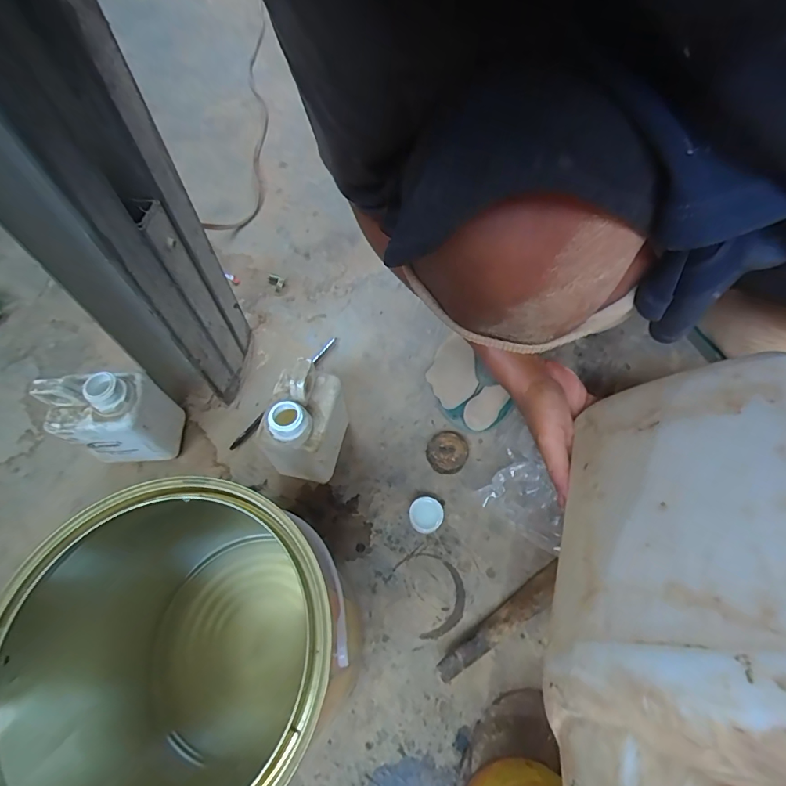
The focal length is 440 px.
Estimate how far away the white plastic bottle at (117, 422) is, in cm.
45.3
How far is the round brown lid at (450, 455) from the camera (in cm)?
49.8
